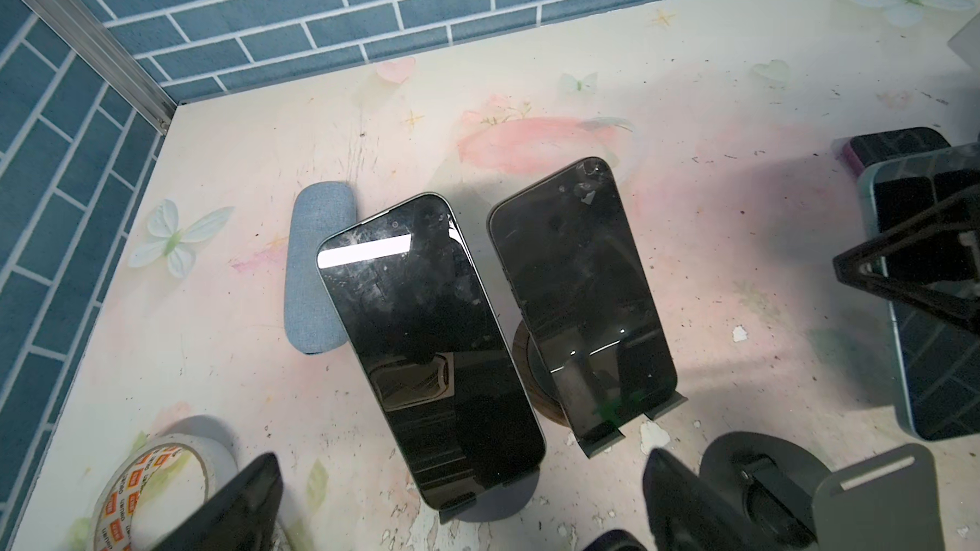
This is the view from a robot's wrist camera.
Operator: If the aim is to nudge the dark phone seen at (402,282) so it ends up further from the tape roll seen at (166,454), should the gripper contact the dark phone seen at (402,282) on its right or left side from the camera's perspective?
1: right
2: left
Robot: 2: left
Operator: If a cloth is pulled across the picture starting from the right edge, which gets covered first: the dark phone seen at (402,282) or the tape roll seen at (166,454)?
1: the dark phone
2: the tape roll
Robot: 1: the dark phone
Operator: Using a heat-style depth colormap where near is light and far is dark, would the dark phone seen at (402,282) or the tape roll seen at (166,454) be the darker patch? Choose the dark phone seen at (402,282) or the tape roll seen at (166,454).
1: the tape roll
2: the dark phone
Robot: 1: the tape roll
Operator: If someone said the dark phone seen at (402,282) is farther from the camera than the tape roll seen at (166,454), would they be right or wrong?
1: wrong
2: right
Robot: 1: wrong
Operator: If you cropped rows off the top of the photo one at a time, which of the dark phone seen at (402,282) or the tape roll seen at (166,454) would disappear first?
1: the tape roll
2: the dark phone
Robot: 2: the dark phone
